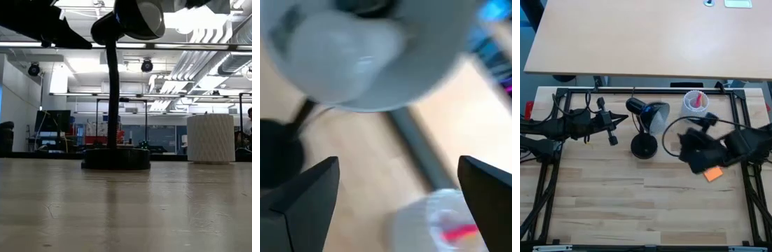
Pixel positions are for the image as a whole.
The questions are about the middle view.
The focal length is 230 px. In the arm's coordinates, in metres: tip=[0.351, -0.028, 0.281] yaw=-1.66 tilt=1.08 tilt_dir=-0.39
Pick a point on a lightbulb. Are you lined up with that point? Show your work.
Lightbulb: at (337, 48)
Where the gripper would land if lowered straight down: (283, 249)
Error right in the picture ≈ -0.040 m, after correcting for the viewing angle (in raw pixels, the point is right of the landing spot)
Error up in the picture ≈ 0.072 m
Picture right, in the arm's axes = (cos(yaw), sin(yaw)) = (cos(-1.66), sin(-1.66)) = (-0.089, -0.996)
Picture up, in the arm's axes = (-sin(yaw), cos(yaw)) = (0.996, -0.089)
Move = error right × picture right + error up × picture up = -0.040 × (-0.089, -0.996) + 0.072 × (0.996, -0.089) = (0.075, 0.033) m
Goal = tip + move = (0.351, -0.028) + (0.075, 0.033) = (0.426, 0.005) m
Distance to move = √(0.075² + 0.033²) = 0.082 m
Lined up (within 0.02 m)? 0.082 ≥ 0.02, so no
